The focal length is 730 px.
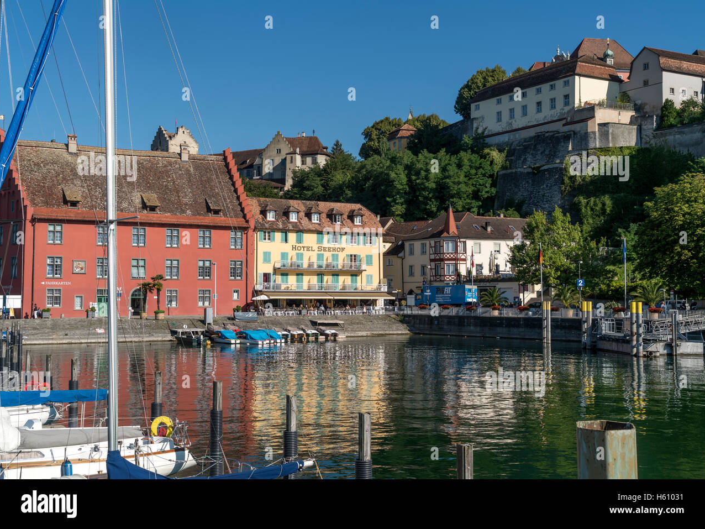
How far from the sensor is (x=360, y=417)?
14.0 metres

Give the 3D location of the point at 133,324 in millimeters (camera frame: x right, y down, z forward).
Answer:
(-20130, 5549, 67000)

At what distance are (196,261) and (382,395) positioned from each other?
154ft

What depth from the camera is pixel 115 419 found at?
14.9 meters

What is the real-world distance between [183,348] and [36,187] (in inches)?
952

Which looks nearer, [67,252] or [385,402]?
[385,402]

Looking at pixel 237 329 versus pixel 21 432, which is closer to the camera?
pixel 21 432

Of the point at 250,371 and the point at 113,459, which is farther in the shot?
the point at 250,371

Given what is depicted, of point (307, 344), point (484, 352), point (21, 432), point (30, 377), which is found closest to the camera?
point (21, 432)

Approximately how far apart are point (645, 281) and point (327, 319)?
32146mm

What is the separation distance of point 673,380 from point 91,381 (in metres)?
30.8

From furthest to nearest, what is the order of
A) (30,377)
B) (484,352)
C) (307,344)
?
(307,344), (484,352), (30,377)

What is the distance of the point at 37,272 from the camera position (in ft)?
227

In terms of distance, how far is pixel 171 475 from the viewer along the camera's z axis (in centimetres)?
1870

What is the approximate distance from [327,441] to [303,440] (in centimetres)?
84

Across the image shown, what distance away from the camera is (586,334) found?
189 feet

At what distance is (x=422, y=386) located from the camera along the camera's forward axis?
125ft

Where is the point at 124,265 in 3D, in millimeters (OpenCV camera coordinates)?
(-23225, 114, 73937)

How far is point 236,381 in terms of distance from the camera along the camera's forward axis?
132ft

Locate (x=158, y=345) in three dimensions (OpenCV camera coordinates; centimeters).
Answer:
(-1731, 719, 6481)

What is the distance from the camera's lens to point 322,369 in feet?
151

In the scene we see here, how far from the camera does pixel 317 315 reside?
79.0m

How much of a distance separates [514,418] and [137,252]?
177 ft
